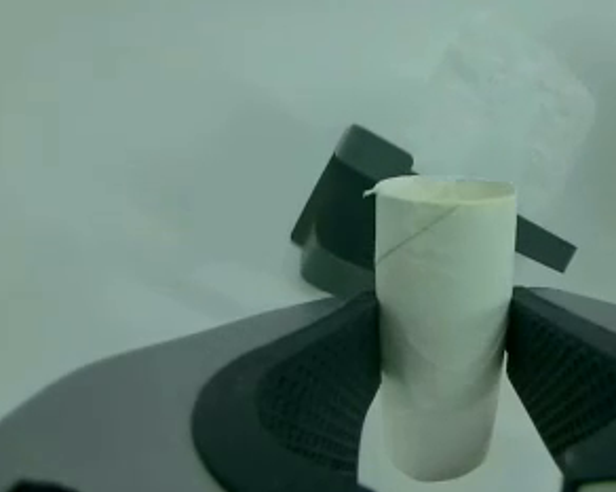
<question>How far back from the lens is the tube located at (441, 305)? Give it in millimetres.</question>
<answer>83 mm</answer>
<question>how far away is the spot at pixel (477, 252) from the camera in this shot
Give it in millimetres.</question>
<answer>75 mm</answer>
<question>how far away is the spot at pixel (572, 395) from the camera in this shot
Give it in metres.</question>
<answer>0.058 m</answer>
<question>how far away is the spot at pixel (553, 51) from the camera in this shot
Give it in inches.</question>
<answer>7.5 in</answer>
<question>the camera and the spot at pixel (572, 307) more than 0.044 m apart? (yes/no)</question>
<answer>yes</answer>
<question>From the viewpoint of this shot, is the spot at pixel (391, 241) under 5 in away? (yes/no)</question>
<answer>yes</answer>
